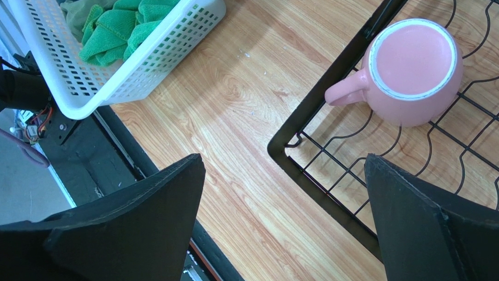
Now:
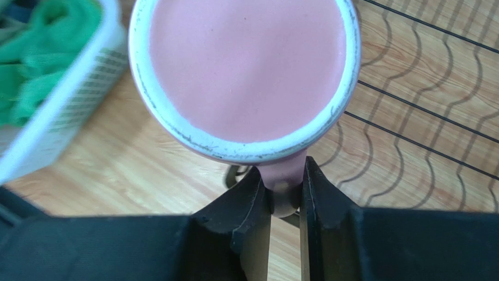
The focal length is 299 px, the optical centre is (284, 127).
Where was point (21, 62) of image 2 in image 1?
[137, 10]
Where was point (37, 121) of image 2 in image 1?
[132, 58]
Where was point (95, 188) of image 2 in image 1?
[170, 127]
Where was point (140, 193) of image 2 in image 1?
[202, 141]
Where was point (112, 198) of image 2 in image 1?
[180, 139]
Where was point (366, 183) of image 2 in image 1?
hidden
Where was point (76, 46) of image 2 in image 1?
[177, 1]
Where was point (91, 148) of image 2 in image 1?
[174, 93]
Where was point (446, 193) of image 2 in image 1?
out of view
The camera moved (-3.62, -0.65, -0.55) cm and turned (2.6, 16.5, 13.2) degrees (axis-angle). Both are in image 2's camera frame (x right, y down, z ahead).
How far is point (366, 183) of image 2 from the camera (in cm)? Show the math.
In image 1: hidden, so can't triangulate
Estimated depth ≈ 33.8 cm
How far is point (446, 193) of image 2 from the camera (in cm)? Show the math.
In image 1: out of view, so can't triangulate
Estimated depth ≈ 33.0 cm
